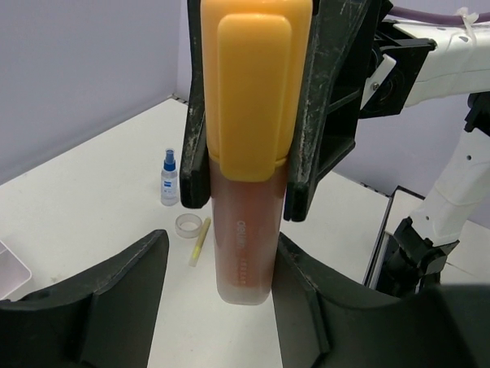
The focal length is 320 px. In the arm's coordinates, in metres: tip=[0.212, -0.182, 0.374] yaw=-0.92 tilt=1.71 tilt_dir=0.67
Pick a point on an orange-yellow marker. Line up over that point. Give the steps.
Orange-yellow marker: at (254, 40)
Where the gripper would land: below the picture
Gap right in the picture ~ -0.005 m
Gap up in the picture ~ -0.028 m, ignoring height (the point only appears above the landing spot because of the viewpoint)
Picture right, in the arm's axes = (cos(yaw), sin(yaw)) = (cos(-0.92), sin(-0.92)) = (0.606, -0.796)
Picture up, in the arm's axes = (-sin(yaw), cos(yaw)) = (0.796, 0.606)
Move = gap right * picture right + gap up * picture up = -0.005 * (0.606, -0.796) + (-0.028) * (0.796, 0.606) = (-0.025, -0.013) m
New position = tip + move = (0.212, -0.182) + (-0.025, -0.013) = (0.187, -0.195) m
Length of the move = sqrt((-0.025)**2 + (-0.013)**2) = 0.028 m
Lined up already (within 0.02 m)? 0.028 >= 0.02, so no
